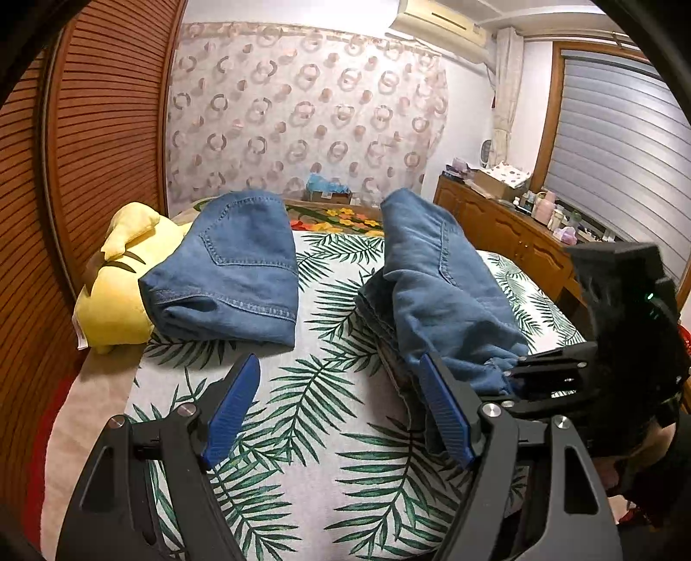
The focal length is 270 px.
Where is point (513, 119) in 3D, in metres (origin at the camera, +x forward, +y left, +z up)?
(1.505, -1.455, 1.433)

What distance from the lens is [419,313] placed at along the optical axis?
0.189 meters

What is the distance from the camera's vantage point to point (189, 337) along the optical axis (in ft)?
0.677

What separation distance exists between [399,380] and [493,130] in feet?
8.041

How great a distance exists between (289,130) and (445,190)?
4.500 feet

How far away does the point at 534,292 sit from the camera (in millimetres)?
446

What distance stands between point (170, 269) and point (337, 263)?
0.776 ft

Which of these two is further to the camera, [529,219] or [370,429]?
[529,219]

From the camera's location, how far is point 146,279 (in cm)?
17.7

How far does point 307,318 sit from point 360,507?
193 millimetres

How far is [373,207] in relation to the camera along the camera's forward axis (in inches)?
83.32

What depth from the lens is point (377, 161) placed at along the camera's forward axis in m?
1.920

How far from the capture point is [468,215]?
5.923 ft

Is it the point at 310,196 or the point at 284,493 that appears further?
the point at 310,196

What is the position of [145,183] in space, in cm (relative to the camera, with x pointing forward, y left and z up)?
(75.4, 73.4, 41.0)

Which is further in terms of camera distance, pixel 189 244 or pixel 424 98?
pixel 424 98

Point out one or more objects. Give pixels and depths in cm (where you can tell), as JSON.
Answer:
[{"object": "slatted wooden wardrobe", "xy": [87, 151]}, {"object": "yellow plush toy", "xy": [116, 276], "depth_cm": 34.3}, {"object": "wooden dresser", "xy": [510, 233], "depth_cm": 141.3}, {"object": "palm-leaf bedspread", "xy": [311, 401], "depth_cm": 20.1}]

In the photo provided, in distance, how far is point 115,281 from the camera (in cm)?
33.8
